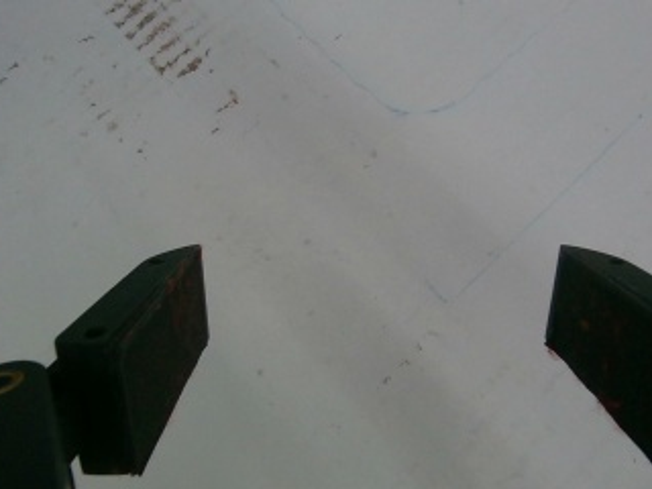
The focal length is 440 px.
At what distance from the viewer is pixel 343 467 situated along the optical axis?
20.1 cm

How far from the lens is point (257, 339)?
8.59 inches

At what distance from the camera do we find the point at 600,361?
82 mm

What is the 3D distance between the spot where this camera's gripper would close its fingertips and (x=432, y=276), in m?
0.118

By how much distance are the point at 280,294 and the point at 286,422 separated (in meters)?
0.061

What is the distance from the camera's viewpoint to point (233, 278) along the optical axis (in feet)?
0.746

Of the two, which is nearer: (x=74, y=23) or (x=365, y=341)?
(x=365, y=341)

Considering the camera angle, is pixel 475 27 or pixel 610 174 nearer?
pixel 610 174

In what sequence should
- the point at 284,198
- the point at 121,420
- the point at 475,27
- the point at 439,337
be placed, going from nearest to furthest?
1. the point at 121,420
2. the point at 439,337
3. the point at 284,198
4. the point at 475,27

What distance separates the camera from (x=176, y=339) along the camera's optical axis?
0.086 metres

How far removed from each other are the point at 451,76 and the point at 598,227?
114 mm

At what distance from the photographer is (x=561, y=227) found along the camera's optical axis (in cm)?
22.5

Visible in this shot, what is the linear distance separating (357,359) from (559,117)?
0.172m

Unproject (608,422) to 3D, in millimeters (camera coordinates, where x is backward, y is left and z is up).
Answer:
(-199, -130, -82)

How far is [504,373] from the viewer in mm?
208

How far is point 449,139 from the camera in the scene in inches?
9.50

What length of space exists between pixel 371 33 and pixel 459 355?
19.0cm

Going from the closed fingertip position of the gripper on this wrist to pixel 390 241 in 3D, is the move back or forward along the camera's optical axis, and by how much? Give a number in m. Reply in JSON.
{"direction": "forward", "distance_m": 0.116}

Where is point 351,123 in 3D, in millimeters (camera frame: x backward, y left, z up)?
(-247, -14, 68)

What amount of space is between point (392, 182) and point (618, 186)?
11.9 cm

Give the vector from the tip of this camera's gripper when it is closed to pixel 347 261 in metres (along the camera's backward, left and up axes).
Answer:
(-0.114, 0.000, -0.002)

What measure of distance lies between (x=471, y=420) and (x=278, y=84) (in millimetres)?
205

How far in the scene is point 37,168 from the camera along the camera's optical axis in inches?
9.85

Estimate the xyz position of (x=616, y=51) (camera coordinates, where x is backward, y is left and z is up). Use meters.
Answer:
(-0.251, -0.168, 0.112)

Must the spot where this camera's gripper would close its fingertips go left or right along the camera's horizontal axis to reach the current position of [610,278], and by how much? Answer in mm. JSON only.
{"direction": "right", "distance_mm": 40}

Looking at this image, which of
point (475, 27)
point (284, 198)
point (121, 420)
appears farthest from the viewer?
point (475, 27)

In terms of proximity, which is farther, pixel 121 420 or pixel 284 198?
pixel 284 198
